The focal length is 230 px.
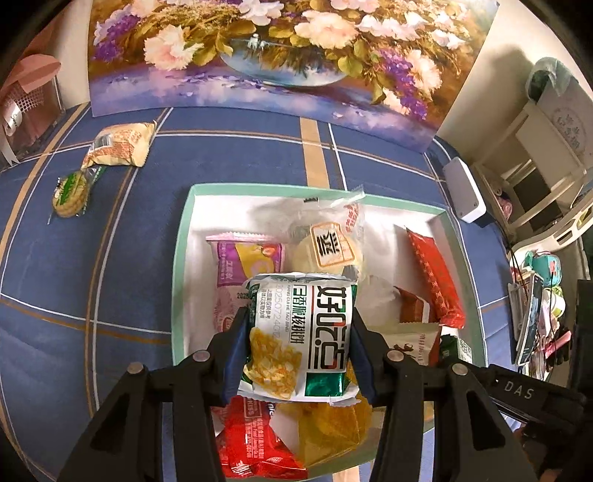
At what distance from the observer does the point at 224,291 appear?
13.4 cm

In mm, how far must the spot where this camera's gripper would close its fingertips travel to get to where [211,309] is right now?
69

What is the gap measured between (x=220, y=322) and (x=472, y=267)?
1.098ft

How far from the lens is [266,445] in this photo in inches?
3.47

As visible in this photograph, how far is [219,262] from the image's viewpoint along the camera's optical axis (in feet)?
0.474

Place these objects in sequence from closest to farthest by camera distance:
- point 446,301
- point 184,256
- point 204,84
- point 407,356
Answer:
point 407,356, point 184,256, point 446,301, point 204,84

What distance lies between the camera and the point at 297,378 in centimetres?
9.0

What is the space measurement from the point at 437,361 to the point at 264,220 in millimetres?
199

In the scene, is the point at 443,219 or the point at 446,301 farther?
the point at 443,219

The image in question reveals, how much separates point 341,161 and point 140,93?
0.311 meters

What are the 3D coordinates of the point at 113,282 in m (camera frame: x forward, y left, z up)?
(0.145, 0.153, -0.024)

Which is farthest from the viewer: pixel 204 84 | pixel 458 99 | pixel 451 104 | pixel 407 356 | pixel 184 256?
pixel 458 99

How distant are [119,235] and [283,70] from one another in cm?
27.4

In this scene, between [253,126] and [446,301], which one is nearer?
[446,301]

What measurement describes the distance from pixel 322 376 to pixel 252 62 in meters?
0.331

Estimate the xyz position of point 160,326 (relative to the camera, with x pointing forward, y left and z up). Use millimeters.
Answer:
(145, 103, -55)

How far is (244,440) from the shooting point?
0.088 metres

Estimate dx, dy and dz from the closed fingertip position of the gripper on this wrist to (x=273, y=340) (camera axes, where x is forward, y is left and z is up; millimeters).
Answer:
(-34, 10, -4)

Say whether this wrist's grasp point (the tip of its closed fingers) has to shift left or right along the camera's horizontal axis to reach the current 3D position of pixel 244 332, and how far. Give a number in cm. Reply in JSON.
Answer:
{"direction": "left", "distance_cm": 2.2}

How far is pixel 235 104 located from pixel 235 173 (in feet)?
0.447

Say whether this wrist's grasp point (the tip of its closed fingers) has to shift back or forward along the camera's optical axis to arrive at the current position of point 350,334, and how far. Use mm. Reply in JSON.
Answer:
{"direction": "back", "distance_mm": 33}

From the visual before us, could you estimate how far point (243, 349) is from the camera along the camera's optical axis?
0.090 metres

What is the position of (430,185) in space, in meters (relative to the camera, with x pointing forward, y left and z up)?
(0.309, -0.217, 0.111)

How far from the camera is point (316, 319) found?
100mm

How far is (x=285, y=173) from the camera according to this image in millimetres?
234

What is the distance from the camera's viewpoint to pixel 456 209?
11.93 inches

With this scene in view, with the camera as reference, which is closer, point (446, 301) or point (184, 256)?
point (184, 256)
